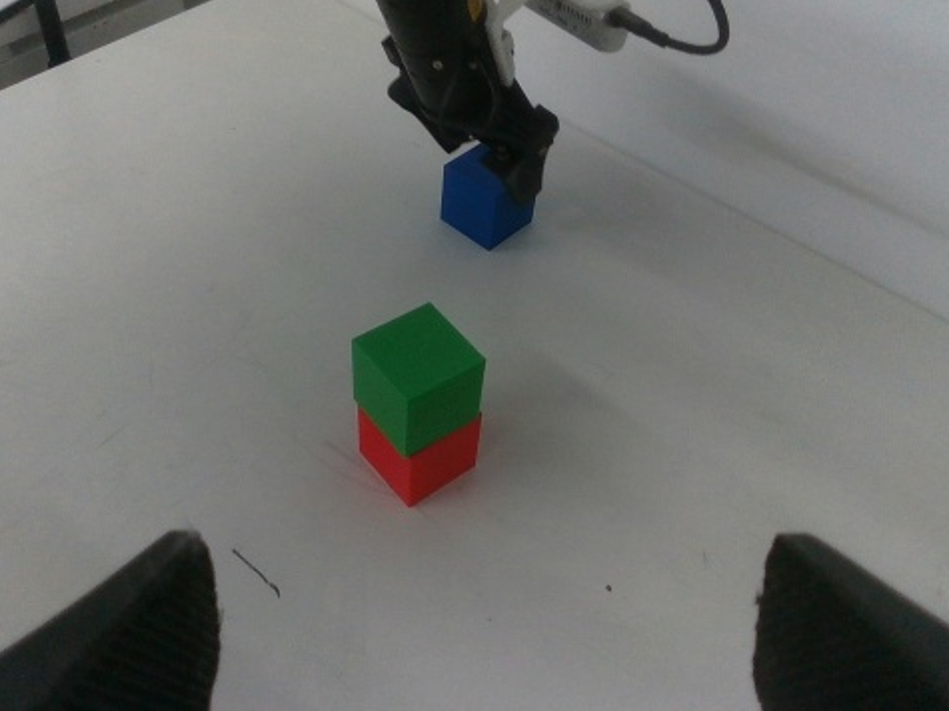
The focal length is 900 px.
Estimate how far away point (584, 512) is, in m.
0.522
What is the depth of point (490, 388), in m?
0.581
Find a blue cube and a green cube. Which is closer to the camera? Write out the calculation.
Blue cube: pixel (480, 212), depth: about 65.5 cm
Green cube: pixel (418, 364), depth: about 45.6 cm
Depths: 45.6 < 65.5
Answer: green cube
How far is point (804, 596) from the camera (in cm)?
10.6
